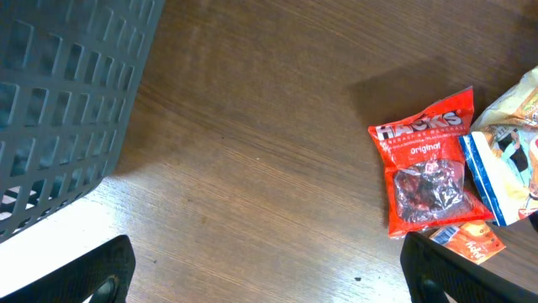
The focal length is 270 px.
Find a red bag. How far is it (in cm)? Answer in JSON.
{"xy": [417, 144], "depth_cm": 30.0}
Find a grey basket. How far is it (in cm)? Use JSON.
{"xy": [76, 42], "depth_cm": 19.6}
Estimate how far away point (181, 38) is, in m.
0.341
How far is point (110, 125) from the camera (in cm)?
30.1
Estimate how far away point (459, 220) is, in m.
0.307
